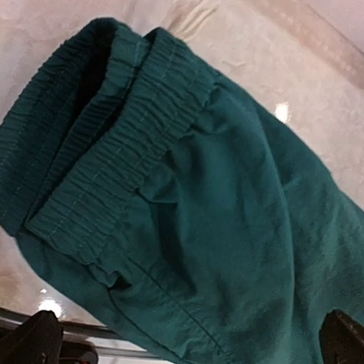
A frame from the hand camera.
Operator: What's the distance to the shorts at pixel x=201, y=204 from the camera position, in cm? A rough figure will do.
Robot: ~22 centimetres.
